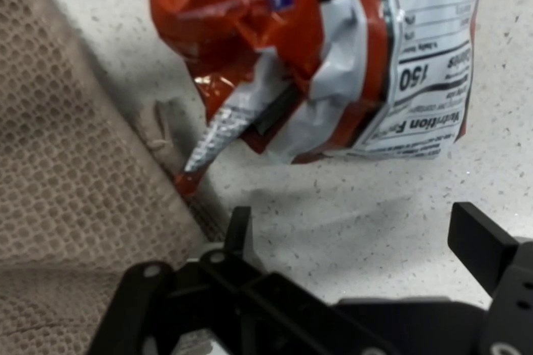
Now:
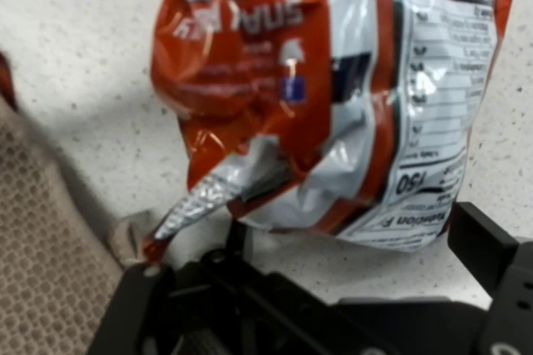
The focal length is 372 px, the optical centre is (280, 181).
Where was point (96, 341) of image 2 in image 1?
on the gripper
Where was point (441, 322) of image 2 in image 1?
on the gripper
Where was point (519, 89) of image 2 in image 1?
out of view
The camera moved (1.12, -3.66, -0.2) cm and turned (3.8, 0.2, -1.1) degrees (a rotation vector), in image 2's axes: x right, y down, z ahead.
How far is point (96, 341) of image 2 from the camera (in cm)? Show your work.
In image 1: it moves with the camera, so can't triangulate
Depth by eye ~ 8.4 cm
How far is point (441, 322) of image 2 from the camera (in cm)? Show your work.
In image 1: it moves with the camera, so can't triangulate
Depth by eye ~ 9.0 cm
